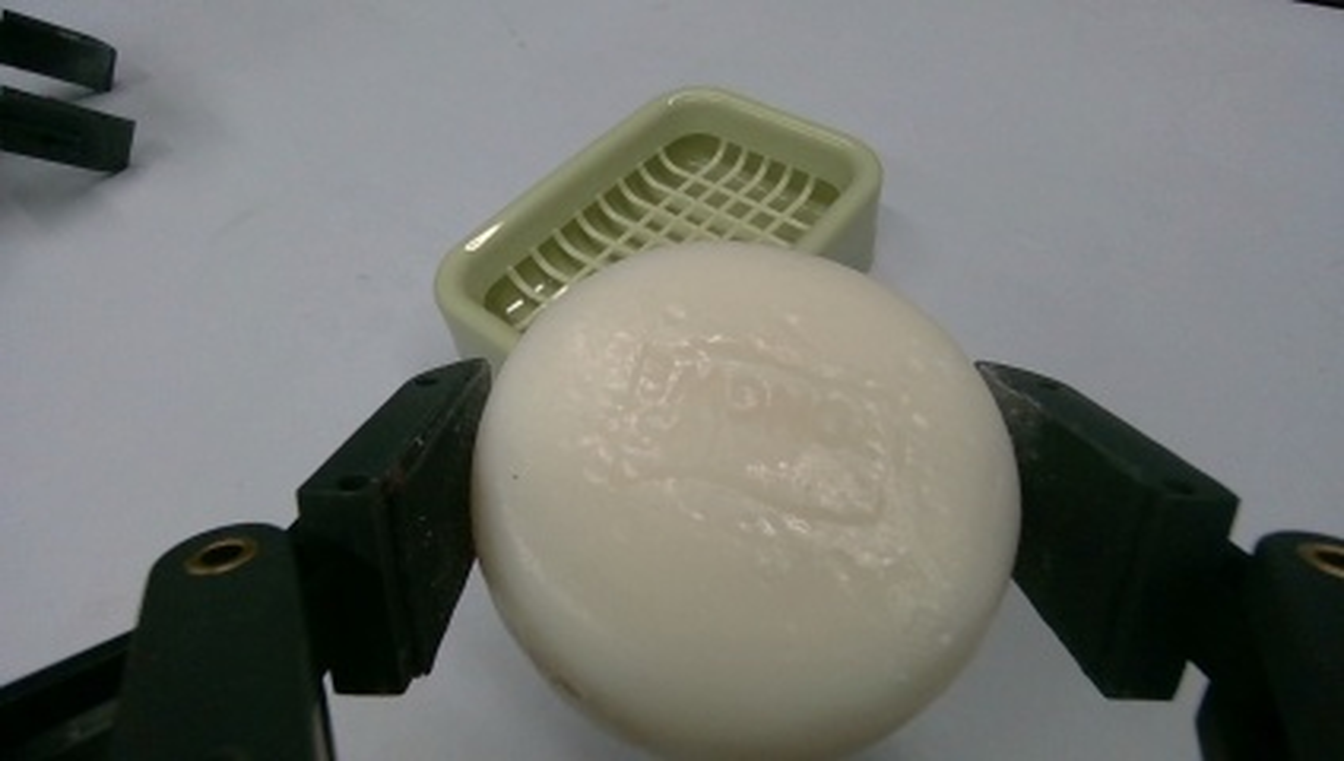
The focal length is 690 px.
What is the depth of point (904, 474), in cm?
7.5
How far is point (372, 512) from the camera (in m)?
0.07
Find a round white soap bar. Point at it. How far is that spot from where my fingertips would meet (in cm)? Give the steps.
Where the fingertips would meet: at (725, 420), depth ≈ 11.2 cm
Round white soap bar: at (743, 505), depth ≈ 7.3 cm
Ahead = object depth - fingertip depth = 7.3 - 11.2 = -3.9 cm
Right of the fingertips ≈ -0.1 cm
Down from the fingertips ≈ 0.7 cm
Straight-line distance = √(ahead² + right² + down²) = √((-3.9)² + (-0.1)² + 0.7²) = 4.0 cm
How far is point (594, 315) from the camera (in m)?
0.09
